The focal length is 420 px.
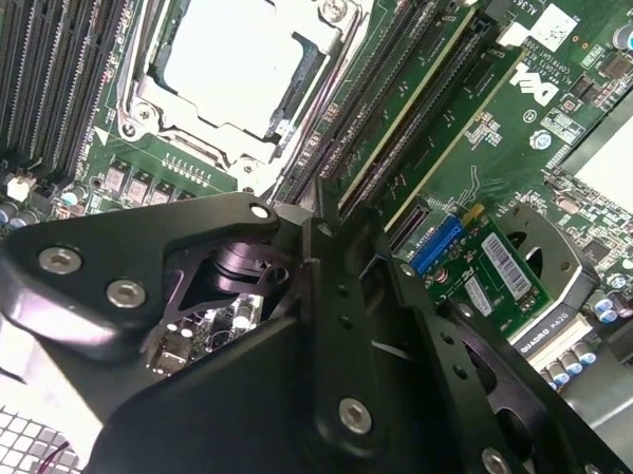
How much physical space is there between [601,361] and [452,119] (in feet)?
0.557

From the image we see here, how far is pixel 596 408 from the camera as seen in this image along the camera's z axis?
0.221m

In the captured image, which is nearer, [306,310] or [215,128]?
[306,310]

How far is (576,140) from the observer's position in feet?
0.561

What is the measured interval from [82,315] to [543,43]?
170 mm

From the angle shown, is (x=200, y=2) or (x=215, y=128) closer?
(x=200, y=2)

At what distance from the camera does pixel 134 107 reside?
16.4 cm

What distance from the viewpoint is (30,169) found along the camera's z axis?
0.574 ft

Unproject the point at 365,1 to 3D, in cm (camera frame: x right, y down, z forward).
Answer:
(1.7, -8.3, 14.6)

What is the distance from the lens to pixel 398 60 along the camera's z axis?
155 millimetres

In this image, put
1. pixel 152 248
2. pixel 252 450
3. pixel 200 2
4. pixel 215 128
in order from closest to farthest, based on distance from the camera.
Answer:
pixel 252 450 → pixel 152 248 → pixel 200 2 → pixel 215 128

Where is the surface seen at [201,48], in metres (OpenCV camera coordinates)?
(-0.042, -0.069, 0.150)

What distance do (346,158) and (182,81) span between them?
7.1cm

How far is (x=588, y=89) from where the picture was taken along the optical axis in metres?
0.159

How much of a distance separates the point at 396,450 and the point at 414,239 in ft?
0.439

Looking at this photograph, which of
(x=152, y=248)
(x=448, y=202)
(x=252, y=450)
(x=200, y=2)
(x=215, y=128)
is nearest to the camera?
(x=252, y=450)

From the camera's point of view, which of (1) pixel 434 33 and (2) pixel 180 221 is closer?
(2) pixel 180 221

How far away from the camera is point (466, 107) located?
0.144 metres

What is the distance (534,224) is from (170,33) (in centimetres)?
14.8

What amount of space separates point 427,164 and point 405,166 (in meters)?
0.017

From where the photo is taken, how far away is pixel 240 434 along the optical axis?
62mm

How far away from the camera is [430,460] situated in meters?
0.072

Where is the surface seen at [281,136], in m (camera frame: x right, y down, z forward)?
(-0.014, -0.041, 0.170)
